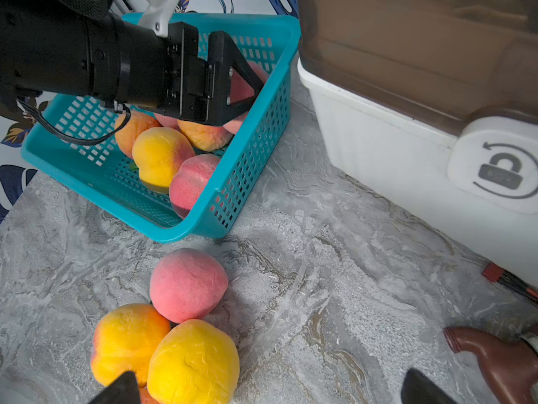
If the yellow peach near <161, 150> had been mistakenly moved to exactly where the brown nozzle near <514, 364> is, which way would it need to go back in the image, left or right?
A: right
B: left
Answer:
B
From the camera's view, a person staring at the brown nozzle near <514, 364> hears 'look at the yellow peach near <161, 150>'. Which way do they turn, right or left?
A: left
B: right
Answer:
A
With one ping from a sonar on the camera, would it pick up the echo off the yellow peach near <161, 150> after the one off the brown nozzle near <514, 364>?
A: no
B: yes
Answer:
B
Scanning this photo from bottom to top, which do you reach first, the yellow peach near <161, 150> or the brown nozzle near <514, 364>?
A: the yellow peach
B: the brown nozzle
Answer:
B
